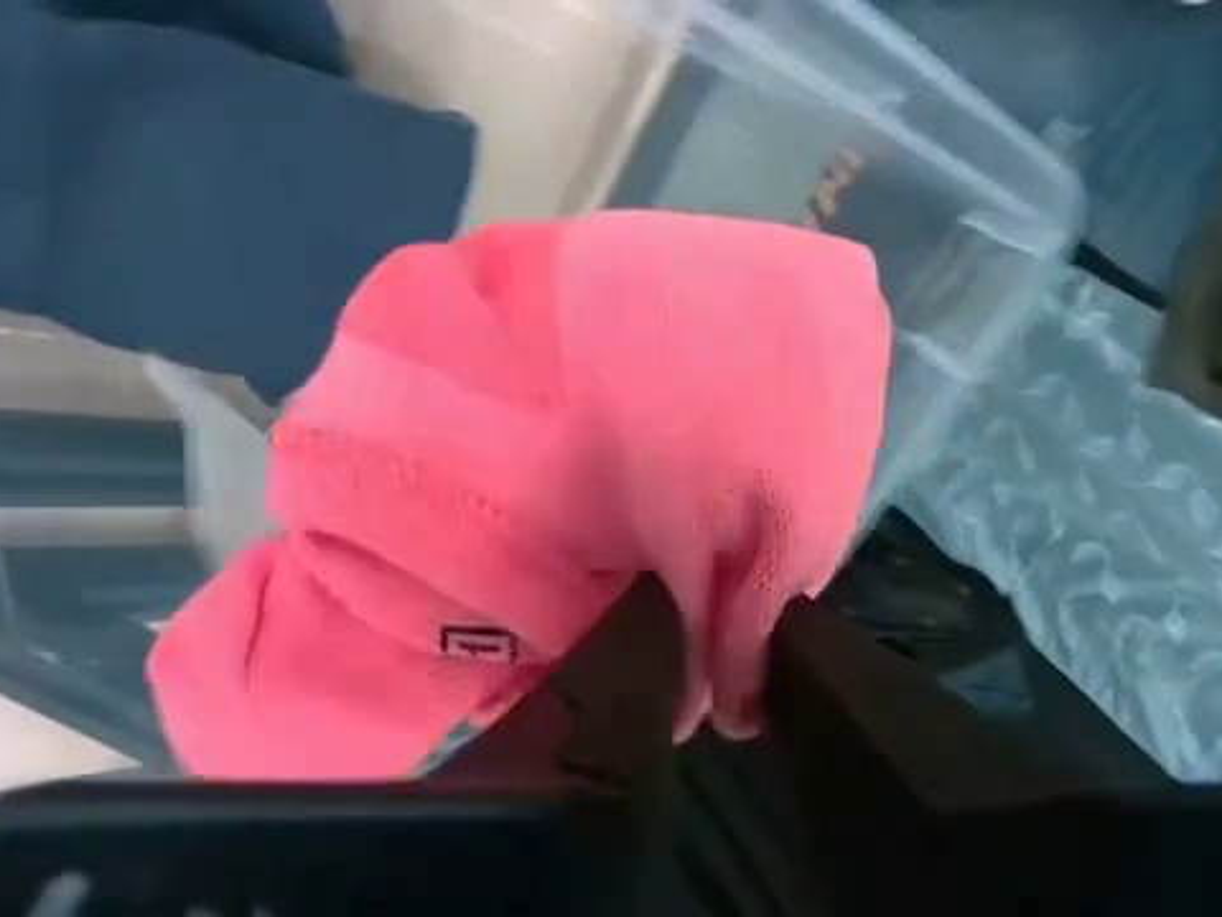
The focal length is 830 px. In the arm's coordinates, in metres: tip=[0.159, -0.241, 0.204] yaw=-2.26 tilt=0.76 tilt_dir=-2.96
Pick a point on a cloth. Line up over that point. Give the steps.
Cloth: pixel (176, 182)
Where the gripper would land: (281, 149)
Offset right in the picture ≈ -0.025 m
Offset up in the picture ≈ -0.004 m
Picture right, in the arm's axes = (cos(yaw), sin(yaw)) = (cos(-2.26), sin(-2.26)) = (-0.636, -0.772)
Picture up, in the arm's axes = (-sin(yaw), cos(yaw)) = (0.772, -0.636)
Move = offset right × picture right + offset up × picture up = -0.025 × (-0.636, -0.772) + (-0.004) × (0.772, -0.636) = (0.013, 0.022) m
Target = tip + move = (0.159, -0.241) + (0.013, 0.022) = (0.172, -0.219) m
Length of the move = √(0.013² + 0.022²) = 0.026 m
Lined up already (within 0.02 m)? 0.026 ≥ 0.02, so no
